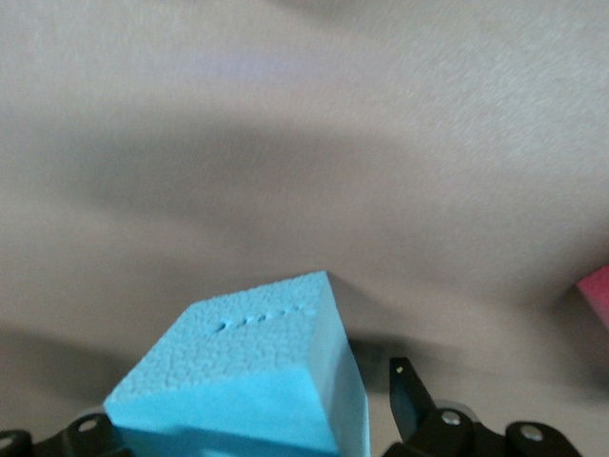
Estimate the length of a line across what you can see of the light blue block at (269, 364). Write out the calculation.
Real span: about 7.7 cm
Endpoints: (137, 364), (355, 364)
Span in the image = 355 - 137 = 218 px
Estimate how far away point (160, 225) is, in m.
0.142
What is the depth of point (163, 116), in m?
0.131
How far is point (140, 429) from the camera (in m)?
0.104
